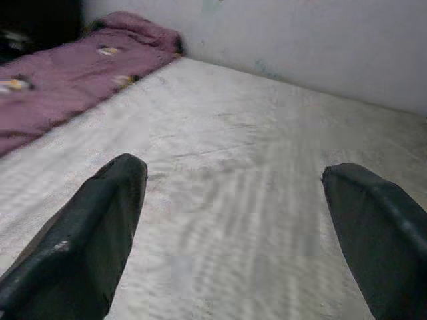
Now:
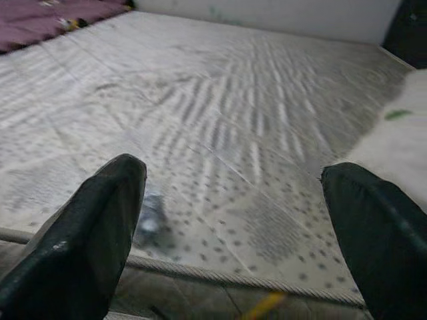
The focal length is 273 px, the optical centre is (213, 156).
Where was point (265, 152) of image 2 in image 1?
[305, 293]
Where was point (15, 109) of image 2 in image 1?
hidden
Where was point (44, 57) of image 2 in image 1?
[100, 129]
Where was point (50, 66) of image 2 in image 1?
[105, 142]
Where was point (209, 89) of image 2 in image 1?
[252, 185]
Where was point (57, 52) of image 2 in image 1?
[111, 121]
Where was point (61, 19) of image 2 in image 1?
[117, 77]
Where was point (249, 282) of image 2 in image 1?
out of view
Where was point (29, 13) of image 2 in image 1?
[89, 68]
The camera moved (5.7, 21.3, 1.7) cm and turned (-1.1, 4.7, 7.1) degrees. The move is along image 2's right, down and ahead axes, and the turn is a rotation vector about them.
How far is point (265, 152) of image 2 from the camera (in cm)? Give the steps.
Match in image 1: (305, 293)
Lens distortion: small
Without the rotation = (305, 293) rotated by (1.1, -4.7, -7.1) degrees = (295, 272)
Shift in y = 272 - 152 = 120 px
Pixels from centre = 272 - 156 = 116 px
Depth = (focal length * move down - pixels from centre * move ahead) / shift = (273 * 21.3 - 116 * 1.7) / 120 = (5814.9 - 197.2) / 120 = 5617.7 / 120 = 46.8 cm
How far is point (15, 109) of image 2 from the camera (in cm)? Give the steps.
Match in image 1: hidden, so can't triangulate
Estimated depth ≈ 49.7 cm
